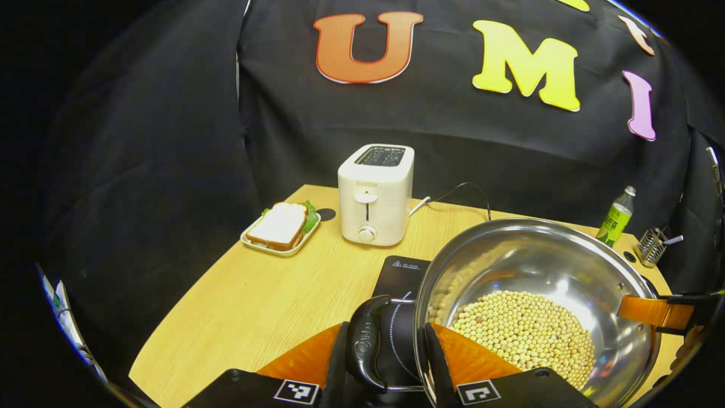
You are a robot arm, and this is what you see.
When you look at this picture and think about how far things are from the camera, which would you say is nearer, the dark cooktop at (398, 278) or the point at (439, 285)? Reply in plain English.
=> I'd say the point at (439, 285).
Depth to the point at (254, 315), please. Reply in plain English.
=> 291 mm from the camera.
Estimate depth: the pot at (539, 308). Reply in plain English.
=> Roughly 178 mm from the viewpoint.
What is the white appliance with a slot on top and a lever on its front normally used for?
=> It is normally used for toasting slices of bread.
Measure the dark cooktop at (398, 278) to the pot at (539, 308), straight line. Reply in plain English.
=> That's roughly 192 mm.
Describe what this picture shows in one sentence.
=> A gripper with orange fingers is near a shiny metal pan of pale yellow beans on a wooden table, with a white toaster, a sandwich on a dish and a green bottle in front of a black cloth decorated with colourful letters.
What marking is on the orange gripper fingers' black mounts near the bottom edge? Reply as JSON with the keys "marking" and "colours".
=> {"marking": "square fiducial tags", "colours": ["black", "white"]}
